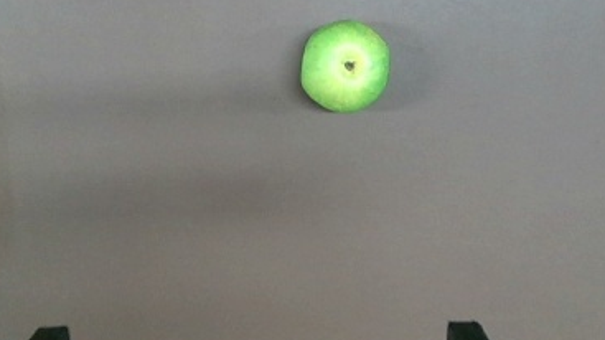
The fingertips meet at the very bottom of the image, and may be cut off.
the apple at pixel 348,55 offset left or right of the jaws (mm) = right: 53
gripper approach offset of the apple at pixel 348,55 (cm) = 37.3
